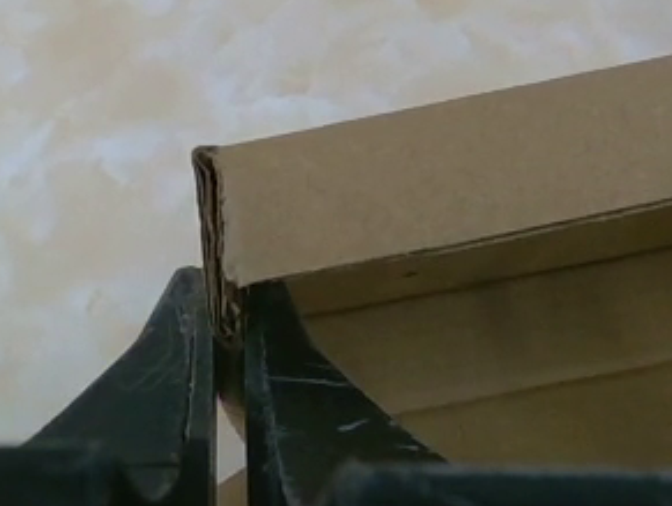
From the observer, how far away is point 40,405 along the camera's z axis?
0.218 metres

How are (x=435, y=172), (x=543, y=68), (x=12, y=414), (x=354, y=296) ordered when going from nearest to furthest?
(x=435, y=172), (x=354, y=296), (x=12, y=414), (x=543, y=68)

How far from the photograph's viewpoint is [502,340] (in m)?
0.194

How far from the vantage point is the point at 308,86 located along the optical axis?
9.68 inches

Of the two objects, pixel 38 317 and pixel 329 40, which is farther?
pixel 329 40

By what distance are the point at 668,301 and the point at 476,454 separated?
51 mm

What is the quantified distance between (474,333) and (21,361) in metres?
0.112

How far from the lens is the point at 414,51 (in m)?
0.246

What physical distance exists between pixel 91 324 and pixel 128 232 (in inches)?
1.04

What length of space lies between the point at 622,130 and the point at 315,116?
0.128 m

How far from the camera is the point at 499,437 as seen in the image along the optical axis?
19.0cm

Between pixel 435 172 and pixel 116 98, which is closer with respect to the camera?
pixel 435 172

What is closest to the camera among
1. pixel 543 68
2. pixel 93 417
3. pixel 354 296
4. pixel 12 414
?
pixel 93 417

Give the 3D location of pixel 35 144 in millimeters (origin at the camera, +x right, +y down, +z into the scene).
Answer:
(-87, -31, 251)

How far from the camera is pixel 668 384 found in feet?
0.632

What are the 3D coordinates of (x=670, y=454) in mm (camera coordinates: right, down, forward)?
(65, 39, 189)

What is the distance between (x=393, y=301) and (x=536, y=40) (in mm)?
92

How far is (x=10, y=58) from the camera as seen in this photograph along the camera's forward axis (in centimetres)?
26.6

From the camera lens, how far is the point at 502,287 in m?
0.196

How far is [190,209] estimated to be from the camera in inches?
9.25

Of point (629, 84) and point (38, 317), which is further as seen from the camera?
point (38, 317)

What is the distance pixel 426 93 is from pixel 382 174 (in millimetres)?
126

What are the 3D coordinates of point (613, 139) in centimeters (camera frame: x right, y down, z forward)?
(3.6, -1.5, 12.2)
